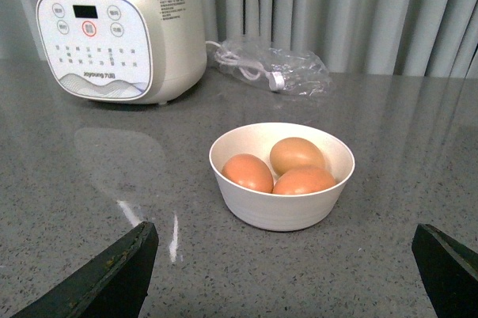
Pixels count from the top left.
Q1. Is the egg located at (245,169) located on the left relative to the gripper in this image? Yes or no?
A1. Yes.

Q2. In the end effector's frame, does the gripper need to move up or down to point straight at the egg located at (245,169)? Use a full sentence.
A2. To aim directly at the egg located at (245,169), the end effector must shift, in its own frame, down.

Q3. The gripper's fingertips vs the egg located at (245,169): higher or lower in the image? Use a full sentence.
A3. The gripper's fingertips are lower in the image.

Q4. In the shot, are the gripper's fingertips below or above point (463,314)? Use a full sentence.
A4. In the shot, the gripper's fingertips are above point (463,314).

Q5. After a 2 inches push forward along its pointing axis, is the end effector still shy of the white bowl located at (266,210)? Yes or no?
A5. Yes.

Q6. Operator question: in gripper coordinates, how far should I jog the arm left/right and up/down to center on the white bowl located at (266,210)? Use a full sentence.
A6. Aligning the claw with the white bowl located at (266,210) in the gripper frame takes 0.1 centimeters right and 7.5 centimeters down.

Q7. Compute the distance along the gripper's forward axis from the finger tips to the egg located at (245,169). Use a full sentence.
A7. Moving straight along its axis, the tool tip reaches the level of the egg located at (245,169) after 13.7 centimeters.

